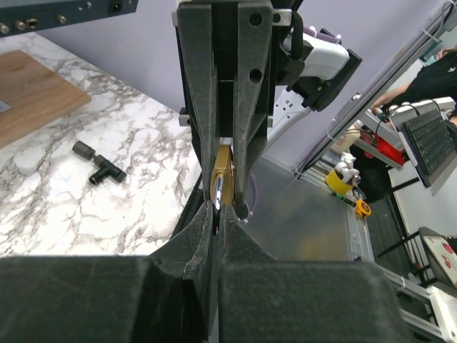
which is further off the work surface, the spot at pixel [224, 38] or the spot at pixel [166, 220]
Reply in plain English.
It's the spot at pixel [224, 38].
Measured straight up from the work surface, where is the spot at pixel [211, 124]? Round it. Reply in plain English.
Its height is 44 centimeters.
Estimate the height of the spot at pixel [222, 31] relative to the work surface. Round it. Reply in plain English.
Its height is 47 centimeters.
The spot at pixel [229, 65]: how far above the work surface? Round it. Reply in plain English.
It's 46 centimeters up.
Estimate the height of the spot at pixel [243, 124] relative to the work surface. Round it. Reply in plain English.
Its height is 45 centimeters.
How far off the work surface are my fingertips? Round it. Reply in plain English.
The drop is 43 centimeters.
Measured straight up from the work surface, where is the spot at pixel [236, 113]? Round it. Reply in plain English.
Its height is 45 centimeters.
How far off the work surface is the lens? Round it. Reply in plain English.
It's 54 centimeters up.
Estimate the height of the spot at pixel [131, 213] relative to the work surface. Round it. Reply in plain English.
Its height is 0 centimeters.
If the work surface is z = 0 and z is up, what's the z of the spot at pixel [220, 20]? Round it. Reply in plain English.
Its height is 48 centimeters.
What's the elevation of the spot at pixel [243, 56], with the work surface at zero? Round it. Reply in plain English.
Its height is 47 centimeters.
